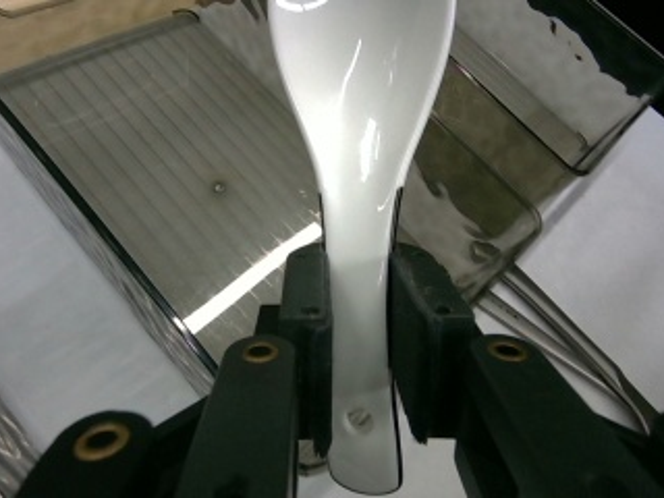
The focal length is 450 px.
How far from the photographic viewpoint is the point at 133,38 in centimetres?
28.0

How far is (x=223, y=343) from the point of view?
214 mm

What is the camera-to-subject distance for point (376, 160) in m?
0.088

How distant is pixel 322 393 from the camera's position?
2.89 inches

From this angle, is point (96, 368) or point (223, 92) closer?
point (96, 368)

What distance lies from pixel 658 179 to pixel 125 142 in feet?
1.308

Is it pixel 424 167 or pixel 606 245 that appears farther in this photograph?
pixel 606 245

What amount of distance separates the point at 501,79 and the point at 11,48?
13.32 inches

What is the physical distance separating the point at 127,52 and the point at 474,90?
0.208m

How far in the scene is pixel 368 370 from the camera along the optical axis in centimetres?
9.1

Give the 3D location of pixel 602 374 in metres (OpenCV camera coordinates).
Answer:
(0.160, 0.074, 0.270)

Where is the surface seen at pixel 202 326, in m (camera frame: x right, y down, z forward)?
(-0.063, 0.037, 0.215)

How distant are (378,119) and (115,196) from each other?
189 mm

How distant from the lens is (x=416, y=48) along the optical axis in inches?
3.38

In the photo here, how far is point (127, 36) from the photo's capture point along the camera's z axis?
27.9cm

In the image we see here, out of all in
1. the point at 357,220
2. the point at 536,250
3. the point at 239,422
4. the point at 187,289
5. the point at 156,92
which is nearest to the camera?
the point at 239,422

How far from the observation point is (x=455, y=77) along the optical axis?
0.805 feet
